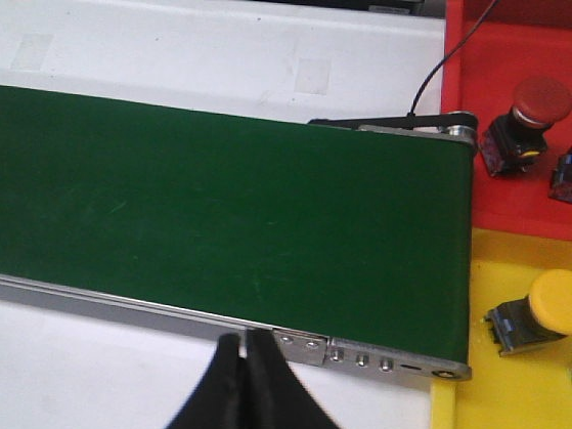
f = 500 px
If the hand sits mid-frame, which side of it, right or left, has more room to spare because of the red button at 541,97?
1) right 2) left
2
Nudging the red button at 541,97 sideways with fingers on its left side in the camera's view: toward the gripper or away from the gripper?
1) toward the gripper 2) away from the gripper
2
